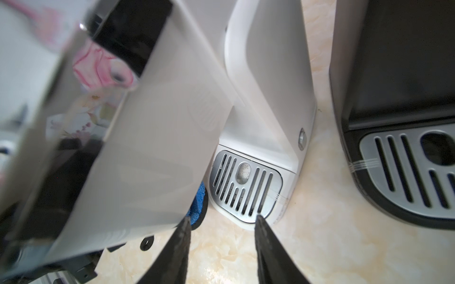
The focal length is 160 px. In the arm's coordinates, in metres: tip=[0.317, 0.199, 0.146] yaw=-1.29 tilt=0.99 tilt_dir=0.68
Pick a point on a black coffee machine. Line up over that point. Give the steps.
Black coffee machine: at (392, 64)
Going straight down, the gripper lands at: (272, 220)
Error right in the image ≈ 0.112 m
Error up in the image ≈ 0.093 m
Image right, in the arm's axes = (cos(yaw), sin(yaw)) = (cos(-1.29), sin(-1.29)) = (0.277, -0.961)
Image up, in the arm's axes = (-sin(yaw), cos(yaw)) = (0.961, 0.277)
Move = error right · image right + error up · image up = 0.112 · (0.277, -0.961) + 0.093 · (0.961, 0.277) = (0.120, -0.082) m
New position = tip + move = (0.317, 0.199) + (0.120, -0.082) = (0.437, 0.117) m
Length of the move = √(0.120² + (-0.082)²) = 0.145 m
Already lined up (within 0.02 m)? 0.145 ≥ 0.02, so no
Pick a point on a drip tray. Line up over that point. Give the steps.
Drip tray: at (403, 150)
Going straight down, the gripper lands at: (272, 220)
Error right in the image ≈ 0.127 m
Error up in the image ≈ 0.057 m
Image right, in the arm's axes = (cos(yaw), sin(yaw)) = (cos(-1.29), sin(-1.29)) = (0.277, -0.961)
Image up, in the arm's axes = (-sin(yaw), cos(yaw)) = (0.961, 0.277)
Move = error right · image right + error up · image up = 0.127 · (0.277, -0.961) + 0.057 · (0.961, 0.277) = (0.090, -0.106) m
New position = tip + move = (0.317, 0.199) + (0.090, -0.106) = (0.407, 0.093) m
Length of the move = √(0.090² + (-0.106)²) = 0.139 m
Already lined up (within 0.02 m)? 0.139 ≥ 0.02, so no
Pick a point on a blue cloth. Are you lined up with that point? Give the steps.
Blue cloth: at (195, 210)
Going straight down, the gripper lands at: (272, 220)
Error right in the image ≈ -0.089 m
Error up in the image ≈ 0.009 m
Image right, in the arm's axes = (cos(yaw), sin(yaw)) = (cos(-1.29), sin(-1.29)) = (0.277, -0.961)
Image up, in the arm's axes = (-sin(yaw), cos(yaw)) = (0.961, 0.277)
Move = error right · image right + error up · image up = -0.089 · (0.277, -0.961) + 0.009 · (0.961, 0.277) = (-0.016, 0.088) m
New position = tip + move = (0.317, 0.199) + (-0.016, 0.088) = (0.301, 0.287) m
Length of the move = √((-0.016)² + 0.088²) = 0.089 m
Lined up (within 0.02 m)? 0.089 ≥ 0.02, so no
